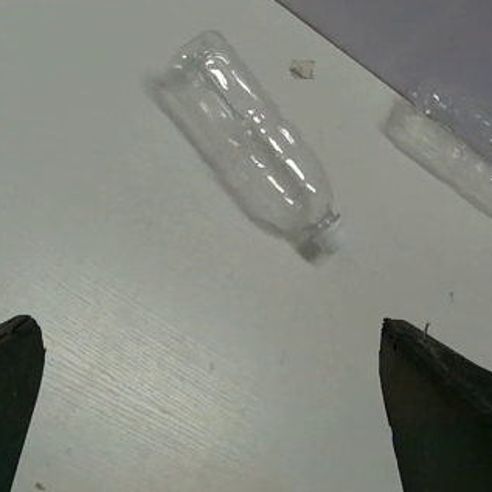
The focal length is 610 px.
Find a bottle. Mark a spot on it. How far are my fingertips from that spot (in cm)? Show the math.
Where the fingertips would meet: pixel (208, 330), depth: about 14.9 cm
Bottle: pixel (213, 97), depth: about 55.1 cm
Ahead = object depth - fingertip depth = 55.1 - 14.9 = 40.2 cm
Right of the fingertips: about -1.0 cm
Down from the fingertips: about -16.6 cm
Distance = sqrt(ahead^2 + right^2 + down^2) = sqrt(40.2^2 + (-1.0)^2 + (-16.6)^2) = 43.5 cm
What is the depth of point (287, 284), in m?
0.53
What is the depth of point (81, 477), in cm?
43.0
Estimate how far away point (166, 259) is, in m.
0.50
